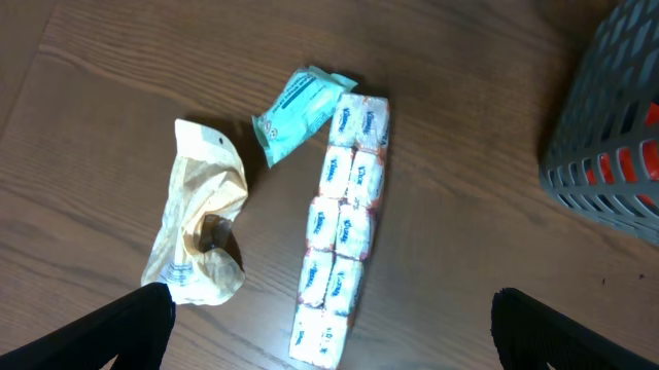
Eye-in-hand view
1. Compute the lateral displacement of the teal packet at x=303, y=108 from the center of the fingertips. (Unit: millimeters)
left: 31
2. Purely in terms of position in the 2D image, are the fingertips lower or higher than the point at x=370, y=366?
higher
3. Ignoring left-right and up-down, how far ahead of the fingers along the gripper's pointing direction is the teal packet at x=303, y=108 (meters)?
0.297
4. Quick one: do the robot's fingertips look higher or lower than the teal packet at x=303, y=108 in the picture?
lower
